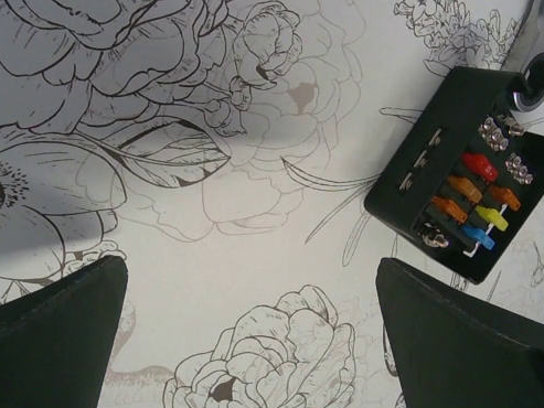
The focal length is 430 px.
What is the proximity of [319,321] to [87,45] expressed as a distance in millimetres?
179

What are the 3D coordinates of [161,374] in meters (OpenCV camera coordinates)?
(-0.052, 0.080, 0.199)

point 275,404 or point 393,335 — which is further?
point 275,404

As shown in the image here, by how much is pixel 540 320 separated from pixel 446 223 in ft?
0.830

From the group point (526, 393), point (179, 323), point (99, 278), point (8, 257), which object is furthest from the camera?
point (179, 323)

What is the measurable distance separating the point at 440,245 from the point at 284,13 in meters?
0.144

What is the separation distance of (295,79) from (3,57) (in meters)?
0.104

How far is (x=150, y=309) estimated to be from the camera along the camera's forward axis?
0.183 meters

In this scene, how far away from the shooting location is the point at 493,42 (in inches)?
9.03

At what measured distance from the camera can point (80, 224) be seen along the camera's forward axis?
0.508 ft

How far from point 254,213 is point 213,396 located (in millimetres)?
103

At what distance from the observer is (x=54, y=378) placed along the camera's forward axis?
98mm

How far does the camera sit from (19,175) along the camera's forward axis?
0.456 feet

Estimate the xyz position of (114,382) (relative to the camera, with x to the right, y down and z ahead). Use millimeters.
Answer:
(-70, 80, 187)

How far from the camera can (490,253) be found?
24.2 cm

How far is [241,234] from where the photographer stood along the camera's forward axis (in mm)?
193

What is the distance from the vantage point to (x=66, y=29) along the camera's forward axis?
0.131 meters

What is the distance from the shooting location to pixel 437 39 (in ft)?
0.686

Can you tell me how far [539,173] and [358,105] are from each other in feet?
0.393

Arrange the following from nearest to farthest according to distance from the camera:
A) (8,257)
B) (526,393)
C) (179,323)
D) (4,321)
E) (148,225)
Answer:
(526,393) → (4,321) → (8,257) → (148,225) → (179,323)

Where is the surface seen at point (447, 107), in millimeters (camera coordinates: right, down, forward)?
(84, -46, 210)

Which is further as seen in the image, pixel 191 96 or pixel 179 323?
pixel 179 323
